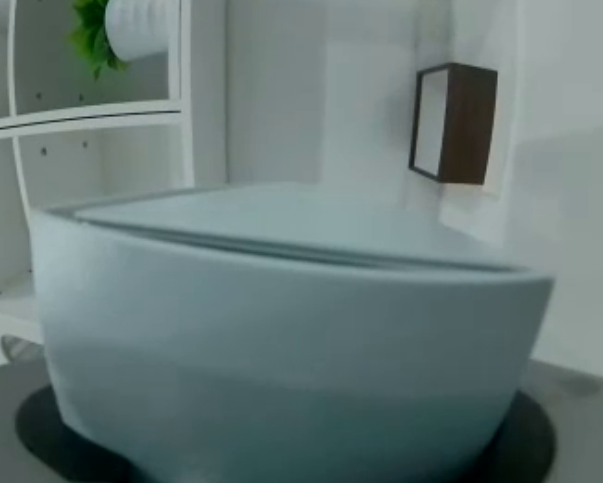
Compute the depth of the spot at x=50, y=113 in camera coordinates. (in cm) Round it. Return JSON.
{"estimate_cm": 30}
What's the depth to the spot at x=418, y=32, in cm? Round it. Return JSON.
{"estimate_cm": 50}
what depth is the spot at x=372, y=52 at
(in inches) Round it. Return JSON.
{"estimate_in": 20}
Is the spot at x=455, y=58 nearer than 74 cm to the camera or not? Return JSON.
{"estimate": true}
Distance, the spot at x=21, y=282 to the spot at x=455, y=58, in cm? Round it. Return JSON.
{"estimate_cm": 122}
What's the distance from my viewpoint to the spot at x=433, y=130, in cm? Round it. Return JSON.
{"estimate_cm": 46}
